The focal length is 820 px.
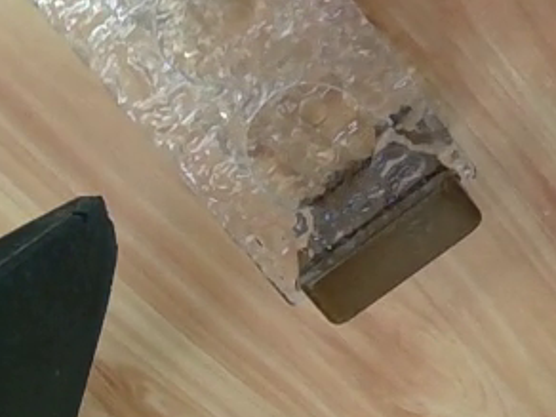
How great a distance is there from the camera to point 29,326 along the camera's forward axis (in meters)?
0.116

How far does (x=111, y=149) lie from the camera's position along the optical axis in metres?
0.325

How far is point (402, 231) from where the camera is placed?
0.829 feet

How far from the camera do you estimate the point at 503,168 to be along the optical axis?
12.82 inches

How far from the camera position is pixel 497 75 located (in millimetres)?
313

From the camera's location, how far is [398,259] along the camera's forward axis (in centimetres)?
25.6

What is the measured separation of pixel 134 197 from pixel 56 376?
209mm

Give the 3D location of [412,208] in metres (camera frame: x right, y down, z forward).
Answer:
(0.042, 0.000, 0.252)

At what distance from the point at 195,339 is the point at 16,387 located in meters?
0.243

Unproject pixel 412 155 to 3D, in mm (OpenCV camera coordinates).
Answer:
(43, -17, 257)

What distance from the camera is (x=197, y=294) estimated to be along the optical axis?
346 millimetres

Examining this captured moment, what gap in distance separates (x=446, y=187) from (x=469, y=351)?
128 millimetres

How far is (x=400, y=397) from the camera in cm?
36.1

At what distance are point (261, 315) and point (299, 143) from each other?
11.5 cm

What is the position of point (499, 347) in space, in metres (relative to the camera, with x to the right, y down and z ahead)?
(0.096, 0.059, 0.353)

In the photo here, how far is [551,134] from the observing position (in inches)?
12.62

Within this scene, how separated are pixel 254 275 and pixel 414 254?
0.337 feet
